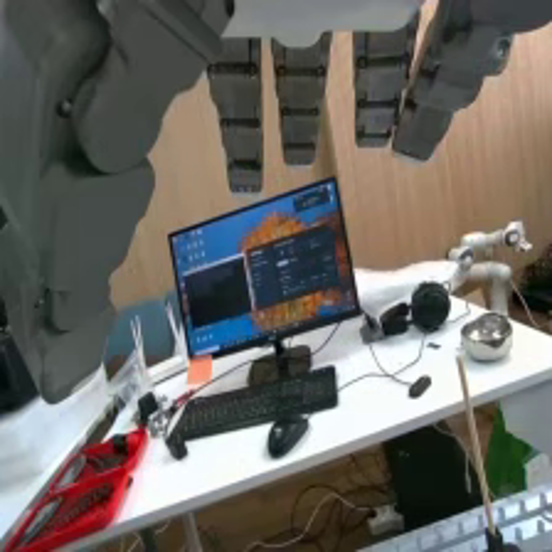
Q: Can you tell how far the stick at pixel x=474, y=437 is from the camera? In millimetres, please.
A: Roughly 306 millimetres.
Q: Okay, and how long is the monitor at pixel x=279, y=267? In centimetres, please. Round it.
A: I'd put the monitor at pixel x=279, y=267 at 54 centimetres.
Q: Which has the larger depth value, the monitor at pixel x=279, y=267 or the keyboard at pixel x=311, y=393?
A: The monitor is the farther one.
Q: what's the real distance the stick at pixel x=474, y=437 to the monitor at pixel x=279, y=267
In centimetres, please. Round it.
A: It comes to 76 centimetres.
